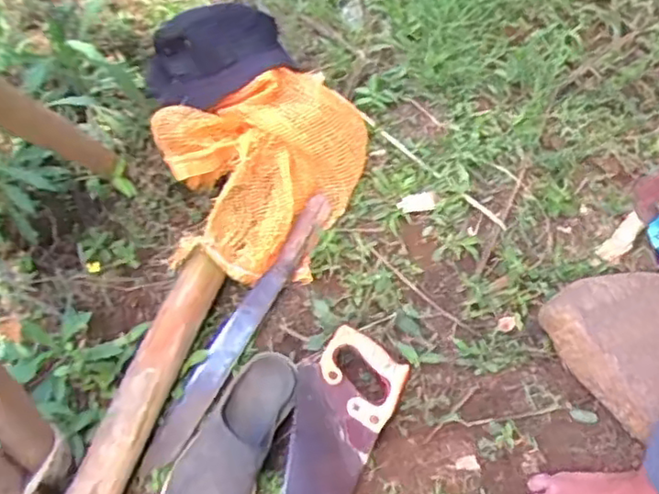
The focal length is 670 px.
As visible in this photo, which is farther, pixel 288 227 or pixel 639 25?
pixel 639 25

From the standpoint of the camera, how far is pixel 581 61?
1.199 metres

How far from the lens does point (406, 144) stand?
1.102 metres

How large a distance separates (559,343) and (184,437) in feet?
1.656

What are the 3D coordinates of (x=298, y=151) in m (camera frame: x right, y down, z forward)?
(-0.046, -0.143, 1.005)

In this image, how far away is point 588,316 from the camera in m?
0.836

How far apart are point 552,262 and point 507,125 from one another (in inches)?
10.83

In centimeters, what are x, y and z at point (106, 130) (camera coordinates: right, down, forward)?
(-35.9, -18.6, 106.9)

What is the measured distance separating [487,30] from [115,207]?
0.751 m

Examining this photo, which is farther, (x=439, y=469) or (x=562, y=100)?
(x=562, y=100)

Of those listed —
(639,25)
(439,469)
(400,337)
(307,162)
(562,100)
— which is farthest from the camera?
(639,25)

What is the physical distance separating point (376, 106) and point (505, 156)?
233mm

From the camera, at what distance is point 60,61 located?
3.150 feet

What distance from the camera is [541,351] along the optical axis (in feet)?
2.963

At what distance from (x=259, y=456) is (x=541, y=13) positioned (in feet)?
3.216

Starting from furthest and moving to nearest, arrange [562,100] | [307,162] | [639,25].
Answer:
[639,25]
[562,100]
[307,162]

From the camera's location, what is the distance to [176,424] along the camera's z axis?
0.847 m

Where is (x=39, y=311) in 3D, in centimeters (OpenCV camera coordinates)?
(-38.9, 8.7, 89.1)

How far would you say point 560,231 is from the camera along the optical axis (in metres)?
1.003

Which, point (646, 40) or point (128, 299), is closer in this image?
point (128, 299)

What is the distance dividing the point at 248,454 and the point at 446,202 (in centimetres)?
48.7

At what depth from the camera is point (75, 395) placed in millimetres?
850

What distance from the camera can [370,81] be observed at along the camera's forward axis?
1168mm
